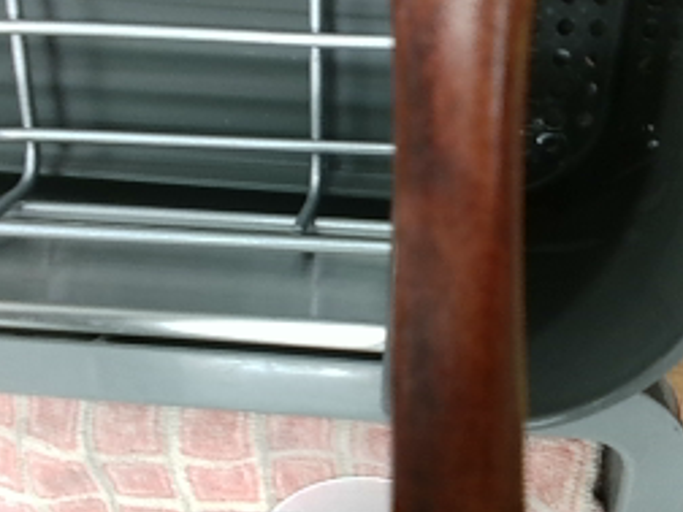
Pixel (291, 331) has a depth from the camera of 7.1 inches.
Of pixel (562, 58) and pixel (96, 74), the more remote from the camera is pixel (96, 74).
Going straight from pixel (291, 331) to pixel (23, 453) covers 4.0 inches.
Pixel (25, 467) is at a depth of 9.4 inches.
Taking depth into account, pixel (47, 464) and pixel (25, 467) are 0.3 inches apart.
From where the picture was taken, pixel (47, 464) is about 9.3 inches away.
